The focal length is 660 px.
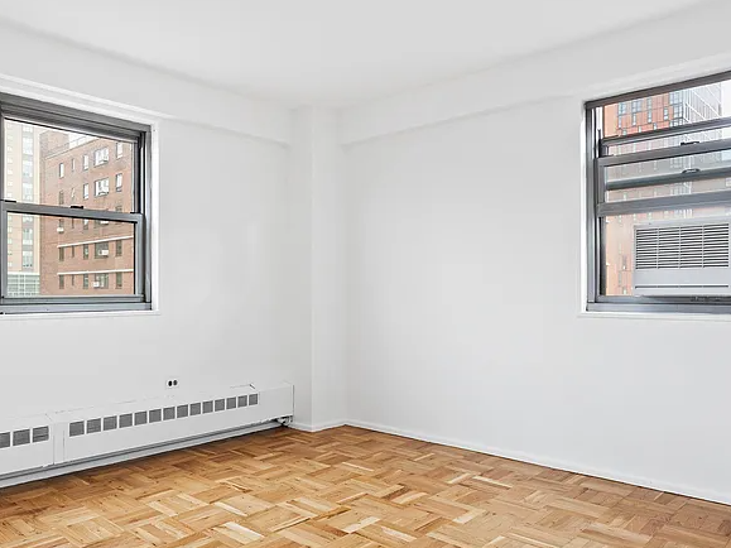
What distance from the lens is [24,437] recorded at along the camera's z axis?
345 centimetres

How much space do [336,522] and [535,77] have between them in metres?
2.94

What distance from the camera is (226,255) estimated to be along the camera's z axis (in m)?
4.87

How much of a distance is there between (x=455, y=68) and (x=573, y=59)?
2.42 ft

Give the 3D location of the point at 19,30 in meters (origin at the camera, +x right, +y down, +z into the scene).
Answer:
(-1.97, -1.38, 3.54)

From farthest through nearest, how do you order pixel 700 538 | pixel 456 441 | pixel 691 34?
pixel 456 441
pixel 691 34
pixel 700 538

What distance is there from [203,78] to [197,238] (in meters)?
1.11

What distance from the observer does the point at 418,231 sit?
5.00 meters

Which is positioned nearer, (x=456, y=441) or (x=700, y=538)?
(x=700, y=538)

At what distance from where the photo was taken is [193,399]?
445cm

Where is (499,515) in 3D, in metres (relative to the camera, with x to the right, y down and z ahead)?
(0.63, 1.19, 3.37)

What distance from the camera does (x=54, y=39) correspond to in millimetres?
3683

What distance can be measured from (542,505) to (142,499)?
82.3 inches

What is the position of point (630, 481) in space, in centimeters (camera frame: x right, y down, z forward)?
(147, 119, 403)

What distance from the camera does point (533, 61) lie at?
14.3 feet

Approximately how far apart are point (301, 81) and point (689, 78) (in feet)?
7.73

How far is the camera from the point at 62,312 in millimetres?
3850

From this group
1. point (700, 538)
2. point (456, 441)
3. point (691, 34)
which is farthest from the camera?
point (456, 441)

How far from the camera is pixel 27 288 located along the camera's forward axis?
147 inches

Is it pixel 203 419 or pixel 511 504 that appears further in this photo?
pixel 203 419

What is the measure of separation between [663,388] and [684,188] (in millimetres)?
1129

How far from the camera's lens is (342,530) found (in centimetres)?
307

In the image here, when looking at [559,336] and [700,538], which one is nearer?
[700,538]
